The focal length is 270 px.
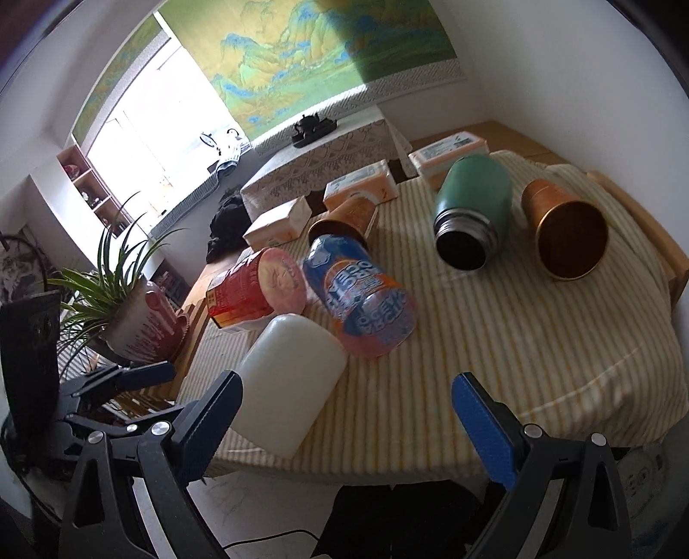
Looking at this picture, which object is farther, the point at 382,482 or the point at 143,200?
the point at 143,200

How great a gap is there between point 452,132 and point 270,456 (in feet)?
5.898

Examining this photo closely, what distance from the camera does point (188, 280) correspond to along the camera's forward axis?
2.492 metres

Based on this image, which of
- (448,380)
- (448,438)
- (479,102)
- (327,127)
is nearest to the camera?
(448,438)

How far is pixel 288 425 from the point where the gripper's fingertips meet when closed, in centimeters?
8.1

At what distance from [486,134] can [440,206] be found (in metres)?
1.433

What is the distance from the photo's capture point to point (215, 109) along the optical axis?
181.0 cm

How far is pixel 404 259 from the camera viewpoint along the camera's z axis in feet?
0.943

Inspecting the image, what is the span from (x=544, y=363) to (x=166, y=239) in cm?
278.5

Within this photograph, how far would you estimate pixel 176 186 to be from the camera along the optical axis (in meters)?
2.400

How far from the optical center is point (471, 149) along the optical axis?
0.303 m

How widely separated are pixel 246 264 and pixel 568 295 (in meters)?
0.308

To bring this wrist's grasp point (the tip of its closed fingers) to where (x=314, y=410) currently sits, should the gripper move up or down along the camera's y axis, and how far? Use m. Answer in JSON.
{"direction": "down", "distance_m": 0.050}

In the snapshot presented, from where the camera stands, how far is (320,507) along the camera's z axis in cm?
70.0

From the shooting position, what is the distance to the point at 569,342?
143 millimetres

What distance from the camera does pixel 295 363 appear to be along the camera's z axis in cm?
18.3

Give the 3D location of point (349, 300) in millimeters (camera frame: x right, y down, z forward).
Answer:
(2, 2, 188)

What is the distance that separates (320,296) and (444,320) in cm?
11.1

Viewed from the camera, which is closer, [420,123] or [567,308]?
[567,308]

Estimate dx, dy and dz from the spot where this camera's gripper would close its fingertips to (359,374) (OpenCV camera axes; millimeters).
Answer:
(11, 28, 88)

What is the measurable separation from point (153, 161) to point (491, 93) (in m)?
3.243

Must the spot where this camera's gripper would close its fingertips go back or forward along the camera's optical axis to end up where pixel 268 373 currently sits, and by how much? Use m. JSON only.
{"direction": "forward", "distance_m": 0.048}

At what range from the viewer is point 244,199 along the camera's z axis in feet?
3.612

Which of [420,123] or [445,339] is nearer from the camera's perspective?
[445,339]

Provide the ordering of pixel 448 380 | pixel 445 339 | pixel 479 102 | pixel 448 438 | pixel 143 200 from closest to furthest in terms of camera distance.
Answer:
pixel 448 438, pixel 448 380, pixel 445 339, pixel 479 102, pixel 143 200

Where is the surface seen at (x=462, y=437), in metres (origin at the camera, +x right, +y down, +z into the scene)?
(0.077, 0.093, 0.146)

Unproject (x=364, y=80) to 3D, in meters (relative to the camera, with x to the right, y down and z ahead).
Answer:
(0.115, -1.304, 1.196)
